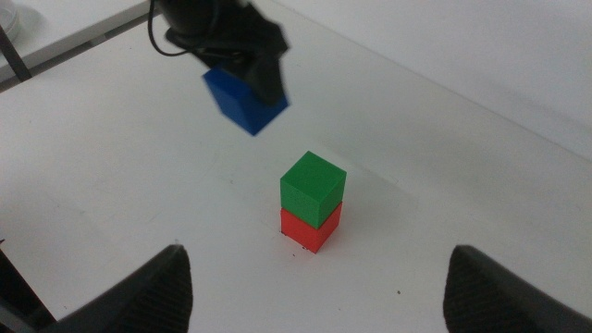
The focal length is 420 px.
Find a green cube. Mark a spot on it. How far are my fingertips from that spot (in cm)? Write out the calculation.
Where the fingertips would meet: at (315, 281), depth: about 11.9 cm
Green cube: at (313, 181), depth: about 41.4 cm
Forward = object depth - fingertip depth = 41.4 - 11.9 = 29.5 cm
Right of the fingertips: about 1.6 cm
Down from the fingertips: about -1.9 cm
Straight-line distance = sqrt(forward^2 + right^2 + down^2) = sqrt(29.5^2 + 1.6^2 + (-1.9)^2) = 29.6 cm
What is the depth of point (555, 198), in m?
0.55
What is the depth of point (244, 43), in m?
0.30
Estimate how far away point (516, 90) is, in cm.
58.2
